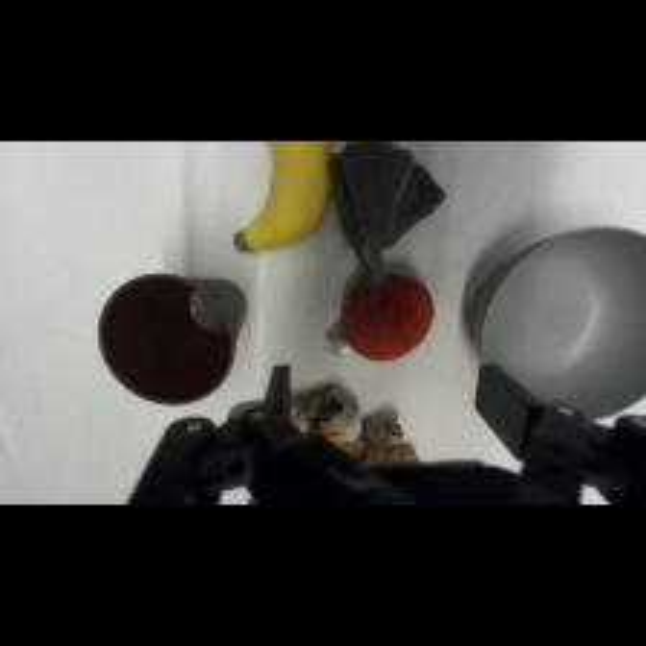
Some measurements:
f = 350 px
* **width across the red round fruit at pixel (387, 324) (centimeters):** 8.0
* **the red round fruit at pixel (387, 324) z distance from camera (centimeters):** 29.5
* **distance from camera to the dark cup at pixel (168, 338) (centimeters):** 31.1
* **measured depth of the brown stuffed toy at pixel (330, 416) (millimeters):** 338
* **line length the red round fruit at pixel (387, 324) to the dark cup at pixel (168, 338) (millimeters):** 193
